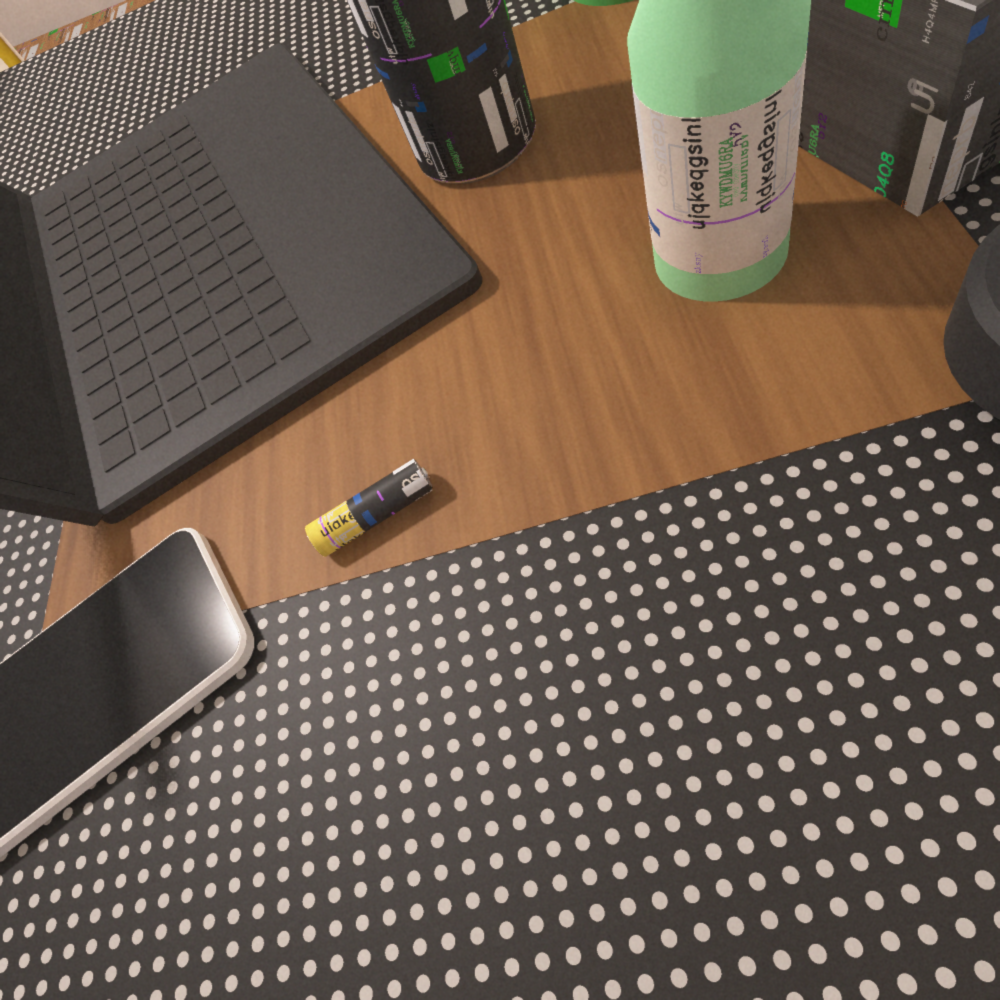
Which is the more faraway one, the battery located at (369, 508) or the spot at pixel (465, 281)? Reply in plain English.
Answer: The spot at pixel (465, 281), by depth.
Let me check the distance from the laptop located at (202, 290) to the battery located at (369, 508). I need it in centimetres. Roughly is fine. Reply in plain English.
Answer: Best guess: 18 cm.
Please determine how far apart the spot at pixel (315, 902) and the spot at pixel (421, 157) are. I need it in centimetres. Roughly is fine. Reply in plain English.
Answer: approx 33 cm
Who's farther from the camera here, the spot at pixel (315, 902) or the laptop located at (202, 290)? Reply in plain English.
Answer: The laptop located at (202, 290) is the more distant one.
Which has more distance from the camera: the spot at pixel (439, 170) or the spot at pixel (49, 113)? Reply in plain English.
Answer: The spot at pixel (49, 113) lies farther out.
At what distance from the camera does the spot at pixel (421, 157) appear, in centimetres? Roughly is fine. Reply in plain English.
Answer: Looks like 35 cm.
